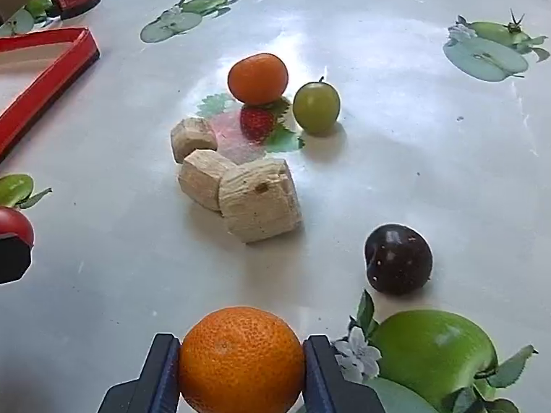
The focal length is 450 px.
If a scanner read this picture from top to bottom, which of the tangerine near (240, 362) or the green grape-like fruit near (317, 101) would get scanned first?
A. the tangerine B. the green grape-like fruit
B

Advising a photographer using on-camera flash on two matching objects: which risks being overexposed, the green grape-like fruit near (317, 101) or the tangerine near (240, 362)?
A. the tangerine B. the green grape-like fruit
A

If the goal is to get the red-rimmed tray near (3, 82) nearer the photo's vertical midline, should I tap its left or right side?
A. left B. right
A

